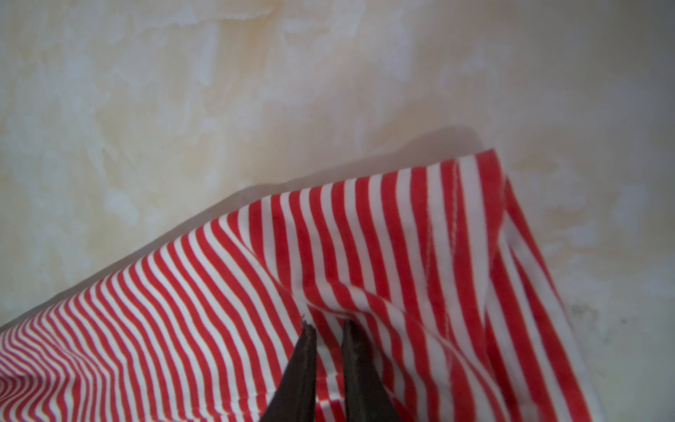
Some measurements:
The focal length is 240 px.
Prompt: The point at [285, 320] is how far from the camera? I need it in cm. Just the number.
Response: 10.0

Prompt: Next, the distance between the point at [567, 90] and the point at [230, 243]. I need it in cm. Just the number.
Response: 12.7

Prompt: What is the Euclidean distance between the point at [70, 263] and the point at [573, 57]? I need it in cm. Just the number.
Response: 25.3

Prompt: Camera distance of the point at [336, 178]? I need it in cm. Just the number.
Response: 9.4

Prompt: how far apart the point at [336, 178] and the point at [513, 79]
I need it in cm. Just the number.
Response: 6.6

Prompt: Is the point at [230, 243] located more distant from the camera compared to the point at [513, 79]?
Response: Yes

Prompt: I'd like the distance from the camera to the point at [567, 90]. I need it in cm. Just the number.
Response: 7.2

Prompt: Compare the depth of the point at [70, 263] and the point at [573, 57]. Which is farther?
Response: point at [70, 263]

